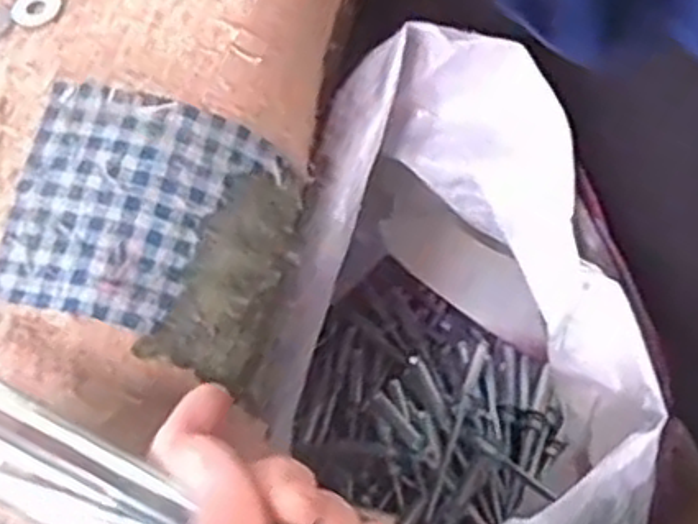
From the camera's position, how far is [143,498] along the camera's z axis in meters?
0.293

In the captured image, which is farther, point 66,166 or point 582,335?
point 582,335

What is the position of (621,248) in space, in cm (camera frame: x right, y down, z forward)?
(12.8, -0.6, 46.3)

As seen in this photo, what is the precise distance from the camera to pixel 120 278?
334 mm

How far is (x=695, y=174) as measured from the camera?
0.446 metres

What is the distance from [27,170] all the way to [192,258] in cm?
6.7

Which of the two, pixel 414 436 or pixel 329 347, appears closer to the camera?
pixel 414 436

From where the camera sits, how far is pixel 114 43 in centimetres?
36.8

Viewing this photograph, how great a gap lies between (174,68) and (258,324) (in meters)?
0.099

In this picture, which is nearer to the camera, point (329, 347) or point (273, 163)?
point (273, 163)

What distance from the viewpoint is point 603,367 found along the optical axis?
1.487ft

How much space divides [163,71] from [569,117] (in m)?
0.194

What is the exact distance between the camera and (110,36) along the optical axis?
0.369 meters

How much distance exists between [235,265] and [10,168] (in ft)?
0.284

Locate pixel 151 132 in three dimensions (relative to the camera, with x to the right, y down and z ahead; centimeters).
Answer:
(-7.0, -4.6, 35.2)

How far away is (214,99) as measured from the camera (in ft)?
1.182

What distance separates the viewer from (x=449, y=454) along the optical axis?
2.353ft

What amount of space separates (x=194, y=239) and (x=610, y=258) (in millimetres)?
213

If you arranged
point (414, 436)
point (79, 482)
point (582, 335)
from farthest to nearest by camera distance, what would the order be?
point (414, 436)
point (582, 335)
point (79, 482)

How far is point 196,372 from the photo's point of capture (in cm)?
34.0

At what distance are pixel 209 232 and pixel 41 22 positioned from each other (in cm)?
11.0

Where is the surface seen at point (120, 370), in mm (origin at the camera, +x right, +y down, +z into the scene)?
(-74, 35, 327)

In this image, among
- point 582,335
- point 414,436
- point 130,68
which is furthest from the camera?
point 414,436
